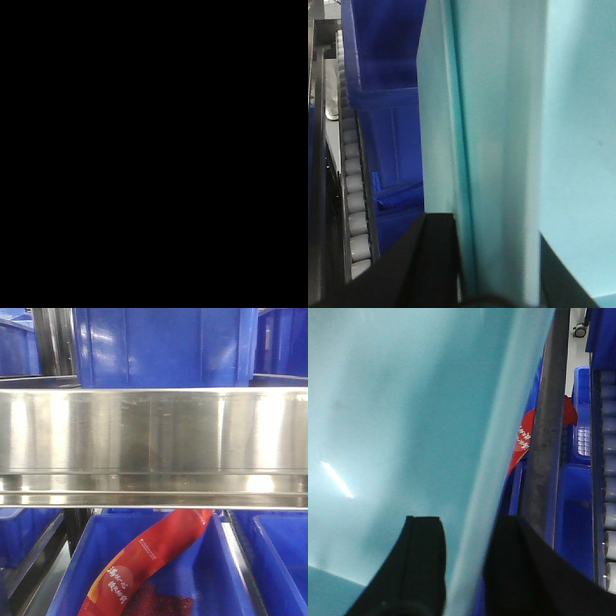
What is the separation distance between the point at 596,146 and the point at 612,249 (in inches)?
2.67

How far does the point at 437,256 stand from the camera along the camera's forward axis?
0.086m

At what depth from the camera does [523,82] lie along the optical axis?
2.73 inches

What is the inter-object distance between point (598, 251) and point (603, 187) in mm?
42

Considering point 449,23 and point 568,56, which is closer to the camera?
point 449,23

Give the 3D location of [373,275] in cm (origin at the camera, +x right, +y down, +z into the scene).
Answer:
(-2.0, 2.7, 7.4)

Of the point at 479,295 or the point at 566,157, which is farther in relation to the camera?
the point at 566,157

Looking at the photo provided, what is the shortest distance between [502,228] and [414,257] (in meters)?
0.024

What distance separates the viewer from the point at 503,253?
79 mm

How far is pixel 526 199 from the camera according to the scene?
68mm

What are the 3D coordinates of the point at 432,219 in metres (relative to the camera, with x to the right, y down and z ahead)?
(-0.009, 0.021, 0.104)

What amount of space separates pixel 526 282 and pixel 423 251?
3.2 centimetres

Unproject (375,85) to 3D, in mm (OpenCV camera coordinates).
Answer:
(-170, -136, 623)

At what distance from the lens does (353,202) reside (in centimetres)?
46.3

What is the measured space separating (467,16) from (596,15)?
0.097m

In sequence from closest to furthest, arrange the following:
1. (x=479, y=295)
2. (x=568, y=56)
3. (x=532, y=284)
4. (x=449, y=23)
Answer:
(x=532, y=284), (x=479, y=295), (x=449, y=23), (x=568, y=56)

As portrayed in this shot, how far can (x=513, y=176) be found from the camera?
0.239ft

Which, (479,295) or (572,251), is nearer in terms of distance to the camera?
(479,295)

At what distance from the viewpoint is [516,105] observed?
7.1 centimetres

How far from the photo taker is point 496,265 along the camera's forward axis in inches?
3.22

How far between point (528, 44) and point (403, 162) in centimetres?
44.0

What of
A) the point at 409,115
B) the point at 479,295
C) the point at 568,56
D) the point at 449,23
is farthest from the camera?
the point at 409,115

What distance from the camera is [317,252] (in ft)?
1.387
